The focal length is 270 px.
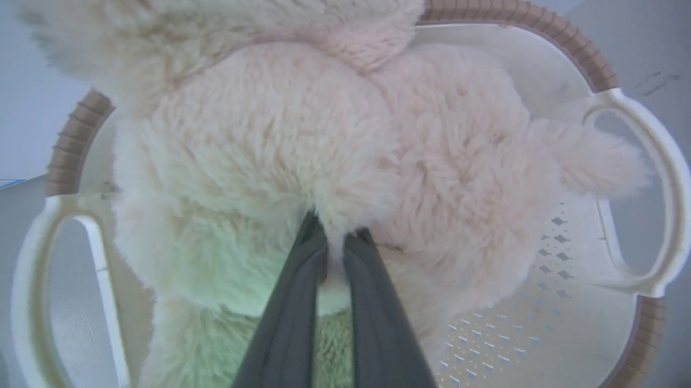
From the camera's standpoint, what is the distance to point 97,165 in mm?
123

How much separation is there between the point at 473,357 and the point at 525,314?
52 mm

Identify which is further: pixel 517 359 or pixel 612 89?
pixel 517 359

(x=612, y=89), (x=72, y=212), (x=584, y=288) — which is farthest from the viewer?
(x=584, y=288)

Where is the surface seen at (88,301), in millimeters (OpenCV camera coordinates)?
(-122, 55, 122)

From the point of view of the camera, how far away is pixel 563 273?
0.181 metres

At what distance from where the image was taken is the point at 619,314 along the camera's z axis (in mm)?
145

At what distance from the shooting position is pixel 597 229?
164 mm

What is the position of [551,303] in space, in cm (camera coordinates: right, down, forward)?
(15.0, 8.3, 18.2)

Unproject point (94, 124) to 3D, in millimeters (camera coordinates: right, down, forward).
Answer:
(-112, -29, 116)

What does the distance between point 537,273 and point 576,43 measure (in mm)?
161

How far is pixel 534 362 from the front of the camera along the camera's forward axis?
0.543 ft

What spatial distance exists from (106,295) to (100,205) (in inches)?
1.78

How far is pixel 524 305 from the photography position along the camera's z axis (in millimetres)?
197

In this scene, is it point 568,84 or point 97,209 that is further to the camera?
point 568,84

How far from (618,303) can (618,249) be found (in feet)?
0.105

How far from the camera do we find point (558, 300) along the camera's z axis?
179 millimetres

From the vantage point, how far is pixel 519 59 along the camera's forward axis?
16.0 cm

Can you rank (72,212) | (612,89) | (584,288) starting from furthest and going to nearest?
(584,288) → (612,89) → (72,212)

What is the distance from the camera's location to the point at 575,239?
0.176 metres

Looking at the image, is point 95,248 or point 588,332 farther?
point 588,332

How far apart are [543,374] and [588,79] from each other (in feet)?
0.601
